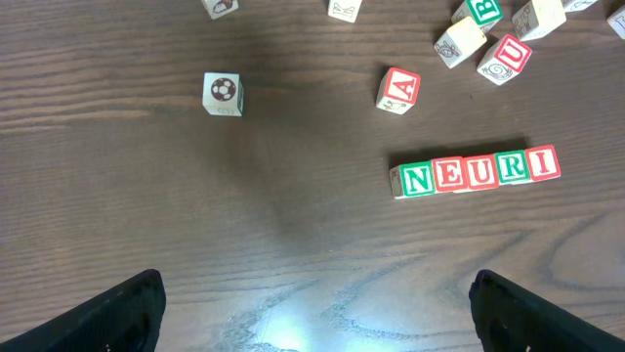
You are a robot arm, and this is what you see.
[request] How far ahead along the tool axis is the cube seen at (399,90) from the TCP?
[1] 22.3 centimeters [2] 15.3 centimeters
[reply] [1] 22.3 centimeters
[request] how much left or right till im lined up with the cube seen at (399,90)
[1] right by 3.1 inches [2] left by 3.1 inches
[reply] [1] right by 3.1 inches
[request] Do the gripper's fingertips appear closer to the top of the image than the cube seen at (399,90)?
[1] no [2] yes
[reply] [1] no
